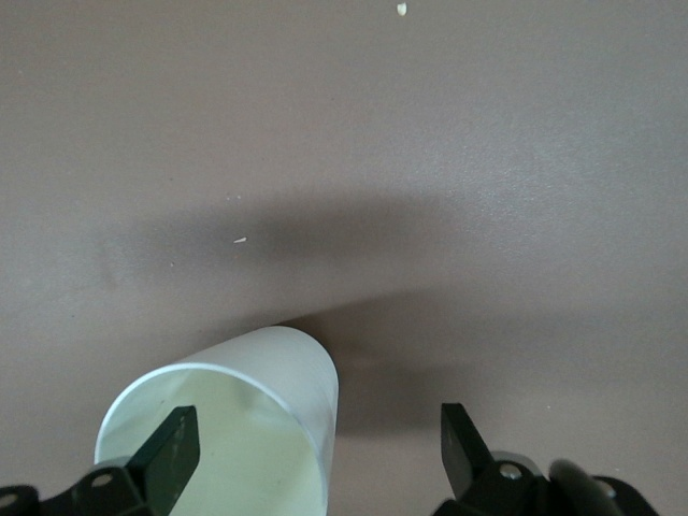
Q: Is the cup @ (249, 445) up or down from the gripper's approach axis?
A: down
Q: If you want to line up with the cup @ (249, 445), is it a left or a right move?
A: left
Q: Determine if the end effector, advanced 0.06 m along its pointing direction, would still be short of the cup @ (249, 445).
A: no
